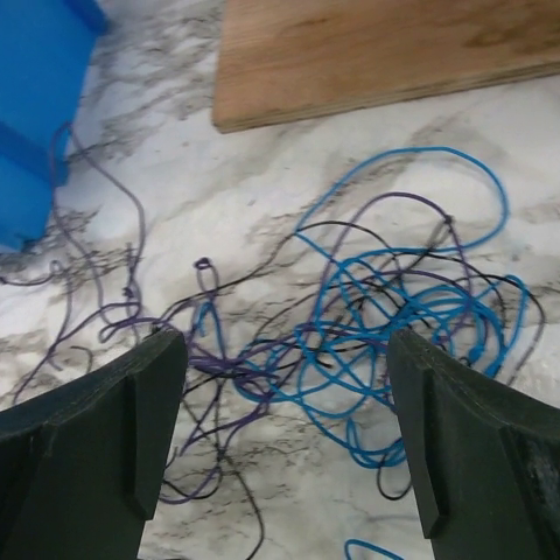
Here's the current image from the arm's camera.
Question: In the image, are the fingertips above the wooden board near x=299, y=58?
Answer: No

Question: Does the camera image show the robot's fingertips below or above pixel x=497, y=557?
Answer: Above

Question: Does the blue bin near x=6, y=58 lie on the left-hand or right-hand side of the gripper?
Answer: Left

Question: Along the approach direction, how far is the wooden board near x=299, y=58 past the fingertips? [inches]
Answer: 7.7 in

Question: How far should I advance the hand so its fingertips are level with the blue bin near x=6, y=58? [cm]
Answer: 21.3 cm

